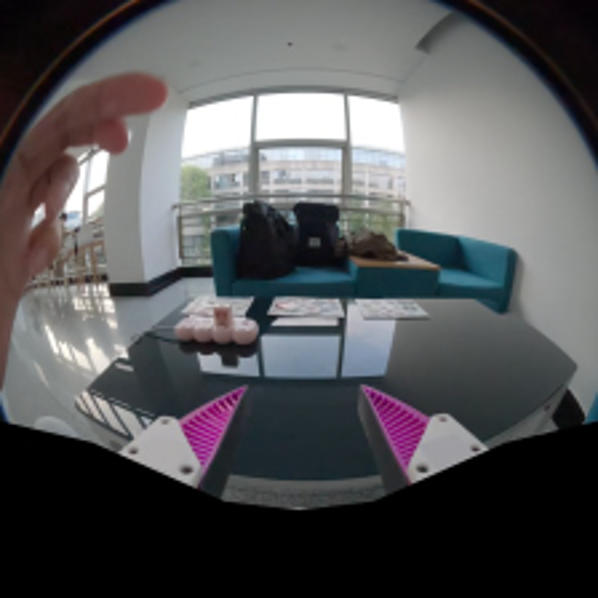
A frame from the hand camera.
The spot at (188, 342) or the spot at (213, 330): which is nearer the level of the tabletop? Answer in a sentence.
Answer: The spot at (188, 342) is lower.
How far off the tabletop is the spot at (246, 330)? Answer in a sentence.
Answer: Its height is 3.1 cm.
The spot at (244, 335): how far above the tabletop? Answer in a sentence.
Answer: It's 2.3 cm up.
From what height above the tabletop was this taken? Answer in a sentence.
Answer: It's 25.3 cm up.
